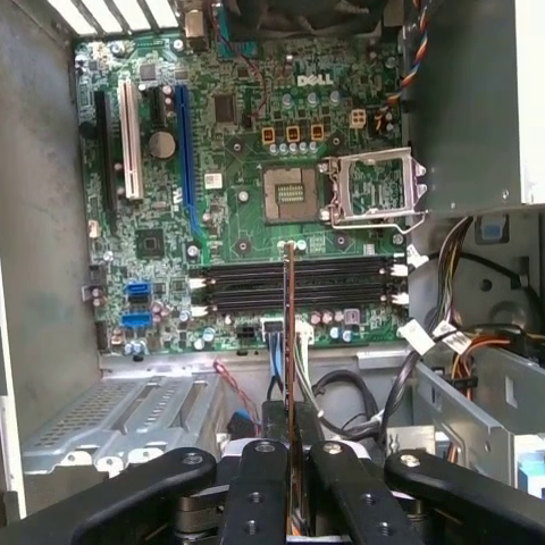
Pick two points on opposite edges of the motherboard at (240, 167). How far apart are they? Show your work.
Actual size ≈ 22.6 cm
Edge pixels: (237, 50), (247, 349)
Apparent size = sqrt((247 - 237)^2 + (349 - 50)^2) = 299 px
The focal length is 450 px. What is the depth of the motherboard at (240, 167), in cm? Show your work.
Distance from the camera = focal length * actual size / apparent size = 450 * 22.6 / 299 = 34.0 cm
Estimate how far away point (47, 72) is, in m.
0.305
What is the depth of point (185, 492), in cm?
10.2
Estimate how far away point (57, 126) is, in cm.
31.5
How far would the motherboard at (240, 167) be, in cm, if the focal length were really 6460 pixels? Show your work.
Distance from the camera = focal length * actual size / apparent size = 6460 * 22.6 / 299 = 488.3 cm
